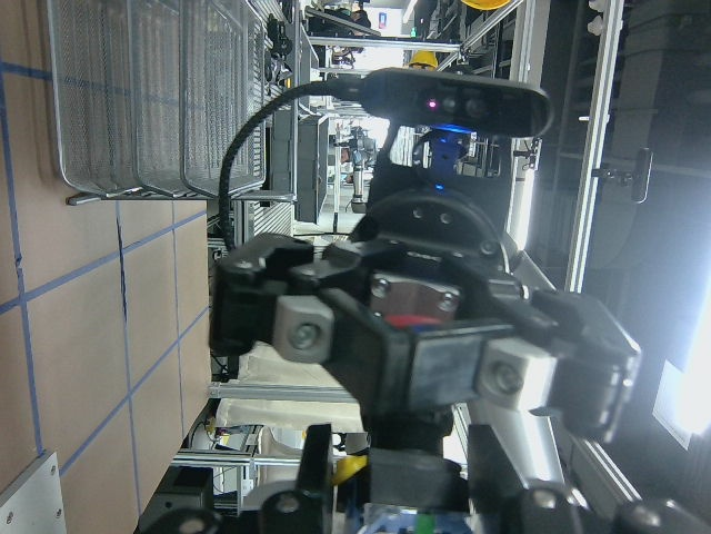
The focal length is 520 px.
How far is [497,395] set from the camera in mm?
126

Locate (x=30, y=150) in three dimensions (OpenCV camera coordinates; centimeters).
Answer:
(-35.7, -12.9, 55.9)

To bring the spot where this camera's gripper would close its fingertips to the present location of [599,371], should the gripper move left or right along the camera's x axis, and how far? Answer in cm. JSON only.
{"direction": "right", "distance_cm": 5.3}

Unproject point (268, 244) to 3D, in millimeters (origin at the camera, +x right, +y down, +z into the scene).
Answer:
(-31, -8, 174)

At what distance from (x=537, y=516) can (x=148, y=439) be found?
3.233 ft

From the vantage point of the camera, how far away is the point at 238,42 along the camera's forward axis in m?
0.784

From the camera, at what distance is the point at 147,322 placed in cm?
91.8

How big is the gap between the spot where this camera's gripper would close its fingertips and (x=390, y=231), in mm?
103

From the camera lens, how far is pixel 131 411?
86.9cm

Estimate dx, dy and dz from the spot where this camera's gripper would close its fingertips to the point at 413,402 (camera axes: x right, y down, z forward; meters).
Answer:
(0.001, -0.026, -0.038)

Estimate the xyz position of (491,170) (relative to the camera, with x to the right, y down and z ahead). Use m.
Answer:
(0.065, -0.048, 0.252)

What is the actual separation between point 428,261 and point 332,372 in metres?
0.077

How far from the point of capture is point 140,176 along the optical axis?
2.098 feet

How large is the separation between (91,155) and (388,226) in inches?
21.62

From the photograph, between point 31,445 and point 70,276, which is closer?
point 31,445

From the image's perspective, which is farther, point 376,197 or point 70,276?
point 70,276

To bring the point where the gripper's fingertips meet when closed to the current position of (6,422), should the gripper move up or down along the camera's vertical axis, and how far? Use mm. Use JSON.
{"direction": "down", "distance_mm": 103}

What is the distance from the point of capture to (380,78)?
0.235 m

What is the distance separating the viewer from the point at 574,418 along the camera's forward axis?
0.464ft

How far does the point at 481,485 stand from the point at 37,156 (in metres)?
0.612

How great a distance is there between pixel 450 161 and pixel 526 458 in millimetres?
186

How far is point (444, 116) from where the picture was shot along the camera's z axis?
9.23 inches

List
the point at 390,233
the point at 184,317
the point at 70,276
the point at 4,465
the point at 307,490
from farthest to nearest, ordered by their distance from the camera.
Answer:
the point at 184,317, the point at 70,276, the point at 4,465, the point at 390,233, the point at 307,490

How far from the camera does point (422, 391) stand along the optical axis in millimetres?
122

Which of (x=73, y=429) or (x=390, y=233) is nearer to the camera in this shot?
(x=390, y=233)

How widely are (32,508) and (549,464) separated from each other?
574mm

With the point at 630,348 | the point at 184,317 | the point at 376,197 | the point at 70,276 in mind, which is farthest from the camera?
the point at 184,317
